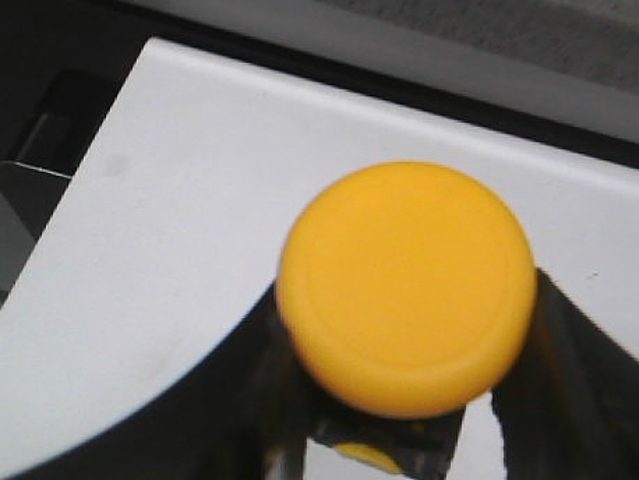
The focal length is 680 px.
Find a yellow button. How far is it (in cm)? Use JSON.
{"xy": [406, 276], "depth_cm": 10.1}
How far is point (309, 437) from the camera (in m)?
0.11
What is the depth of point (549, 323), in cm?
9.8
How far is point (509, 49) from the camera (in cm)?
30.8
